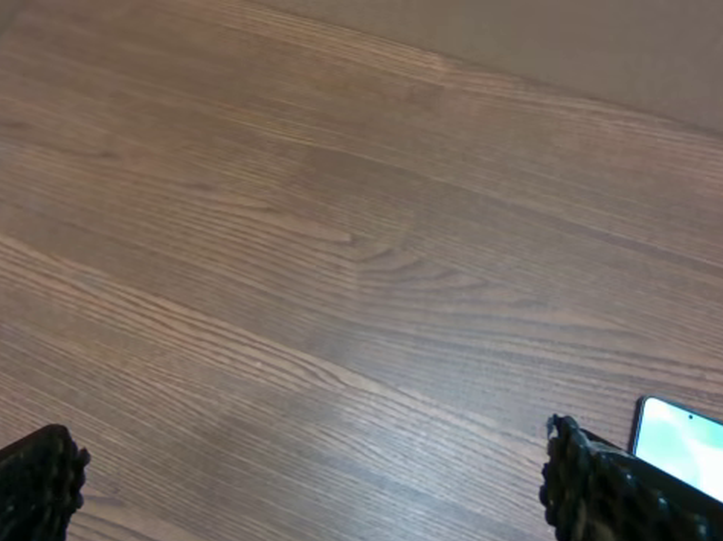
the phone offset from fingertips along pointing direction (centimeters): 22
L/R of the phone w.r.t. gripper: right
